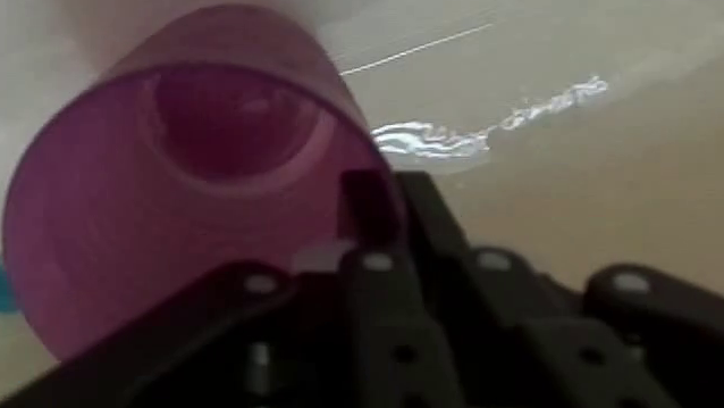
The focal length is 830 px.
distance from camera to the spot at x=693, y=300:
13 cm
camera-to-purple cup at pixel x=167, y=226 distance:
20 cm
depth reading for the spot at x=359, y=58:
23 cm
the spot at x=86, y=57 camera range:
21 cm
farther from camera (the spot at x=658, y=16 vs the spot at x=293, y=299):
The spot at x=658, y=16
